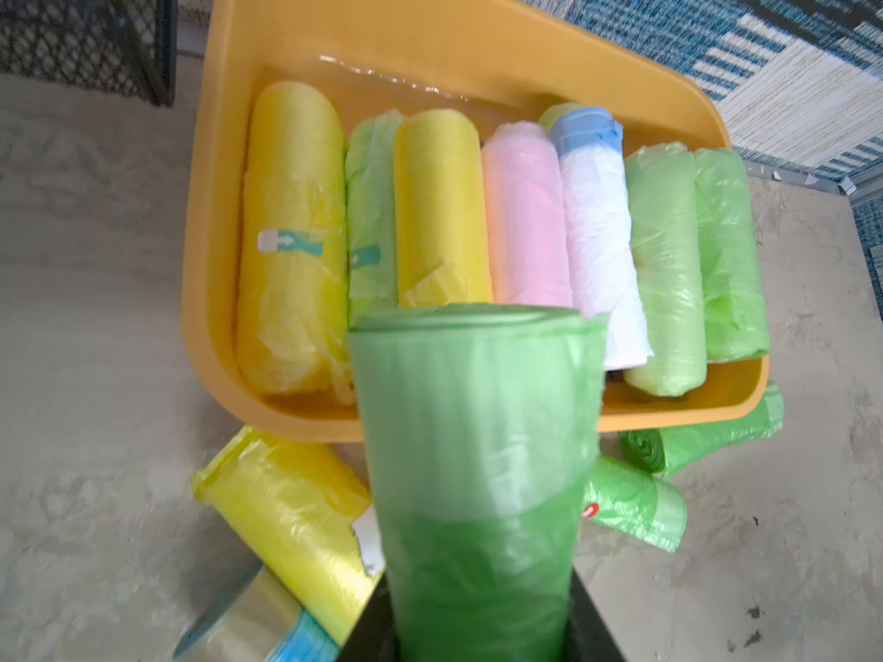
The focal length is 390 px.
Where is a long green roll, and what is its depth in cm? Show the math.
Location: (737, 335)
Edges: (718, 149), (739, 360)
Span in the image = √((739 - 718)² + (360 - 149)²) = 212 px
Real span ≈ 13.4 cm
Depth = focal length × real span / span in the image = 390 × 13.4 / 212 = 24.7 cm
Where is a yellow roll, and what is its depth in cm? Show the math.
Location: (439, 168)
Edges: (396, 210), (484, 204)
Span in the image = √((484 - 396)² + (210 - 204)²) = 88 px
Real span ≈ 4.1 cm
Depth = focal length × real span / span in the image = 390 × 4.1 / 88 = 18.2 cm
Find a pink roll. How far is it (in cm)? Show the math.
Location: (527, 235)
Edges: (487, 220), (563, 213)
Span in the image = √((563 - 487)² + (220 - 213)²) = 76 px
Real span ≈ 4.0 cm
Depth = focal length × real span / span in the image = 390 × 4.0 / 76 = 20.5 cm
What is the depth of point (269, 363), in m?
0.169
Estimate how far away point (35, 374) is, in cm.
17.3
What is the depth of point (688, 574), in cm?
29.8
